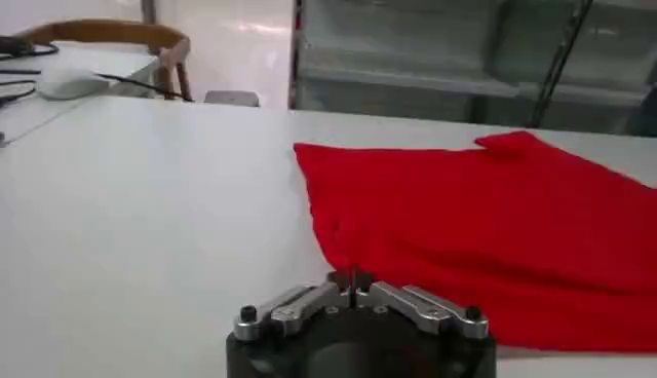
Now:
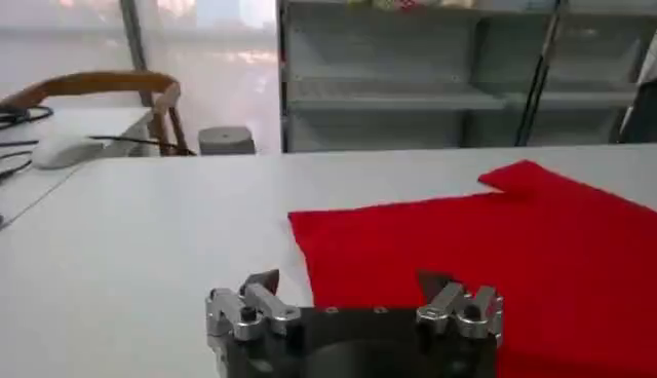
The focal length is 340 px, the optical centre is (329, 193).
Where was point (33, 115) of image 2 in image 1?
[37, 50]
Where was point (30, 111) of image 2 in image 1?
[34, 46]
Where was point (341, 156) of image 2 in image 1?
[349, 118]
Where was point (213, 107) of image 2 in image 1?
[221, 70]
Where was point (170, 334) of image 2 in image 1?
[167, 253]
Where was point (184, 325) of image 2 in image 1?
[181, 247]
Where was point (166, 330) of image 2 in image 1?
[163, 250]
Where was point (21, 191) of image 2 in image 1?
[22, 116]
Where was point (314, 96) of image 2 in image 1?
[326, 65]
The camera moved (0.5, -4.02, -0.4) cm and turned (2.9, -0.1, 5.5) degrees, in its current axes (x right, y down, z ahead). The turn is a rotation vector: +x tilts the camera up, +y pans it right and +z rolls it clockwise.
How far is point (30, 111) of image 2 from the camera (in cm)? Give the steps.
Same point in image 1: (34, 46)
Lens distortion: small
With the camera's turn undone = (34, 46) rotated by (-2.9, 0.1, -5.5) degrees = (29, 94)
Parallax in y = 94 − 111 = -17 px
Pixels from centre = 94 − 193 = -99 px
Depth = (focal length × move down − pixels from centre × move ahead) ÷ parallax = (340 × (-4.02) − (-99) × (-0.4)) ÷ (-17) = (-1366.8 − 39.6) ÷ (-17) = -1406.4 ÷ (-17) = 82.7 cm
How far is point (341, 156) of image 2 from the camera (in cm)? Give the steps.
Same point in image 1: (349, 118)
Lens distortion: small
With the camera's turn undone = (349, 118) rotated by (-2.9, 0.1, -5.5) degrees = (343, 134)
Parallax in y = 134 − 156 = -22 px
Pixels from centre = 134 − 193 = -59 px
Depth = (focal length × move down − pixels from centre × move ahead) ÷ parallax = (340 × (-4.02) − (-59) × (-0.4)) ÷ (-22) = (-1366.8 − 23.6) ÷ (-22) = -1390.4 ÷ (-22) = 63.2 cm
